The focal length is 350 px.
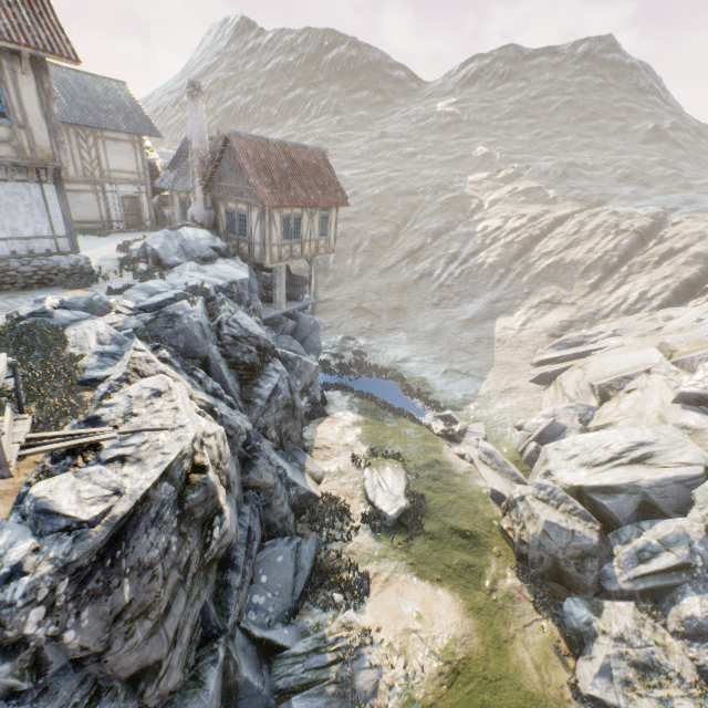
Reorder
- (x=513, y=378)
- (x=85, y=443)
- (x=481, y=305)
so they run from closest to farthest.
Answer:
(x=85, y=443) < (x=513, y=378) < (x=481, y=305)

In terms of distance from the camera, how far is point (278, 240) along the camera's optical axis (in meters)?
19.1

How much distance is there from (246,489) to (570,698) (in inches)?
436

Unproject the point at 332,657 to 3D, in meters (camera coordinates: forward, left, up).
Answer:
(9.41, 0.57, -8.08)

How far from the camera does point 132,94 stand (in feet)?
76.9

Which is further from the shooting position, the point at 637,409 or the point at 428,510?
the point at 637,409

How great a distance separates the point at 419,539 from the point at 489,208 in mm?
49832

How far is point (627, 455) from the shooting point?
15.7 metres

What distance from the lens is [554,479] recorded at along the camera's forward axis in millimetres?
16250

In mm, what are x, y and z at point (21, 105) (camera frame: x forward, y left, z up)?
(10711, 10058, 7514)

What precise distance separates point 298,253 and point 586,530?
62.2 ft

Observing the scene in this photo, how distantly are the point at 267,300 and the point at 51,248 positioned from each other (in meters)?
11.1

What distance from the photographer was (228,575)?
8.41 meters

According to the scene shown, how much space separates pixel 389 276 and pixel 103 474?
39308 mm

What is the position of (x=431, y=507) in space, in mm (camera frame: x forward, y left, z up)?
(15664, -3451, -6780)

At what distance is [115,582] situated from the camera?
4.70 meters

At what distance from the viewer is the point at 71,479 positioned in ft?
16.4

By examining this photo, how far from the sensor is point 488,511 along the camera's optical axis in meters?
16.4

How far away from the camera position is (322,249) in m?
22.6

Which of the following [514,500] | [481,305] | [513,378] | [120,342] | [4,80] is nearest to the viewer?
[120,342]

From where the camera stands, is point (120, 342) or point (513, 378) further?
point (513, 378)

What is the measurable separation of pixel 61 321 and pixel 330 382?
769 inches
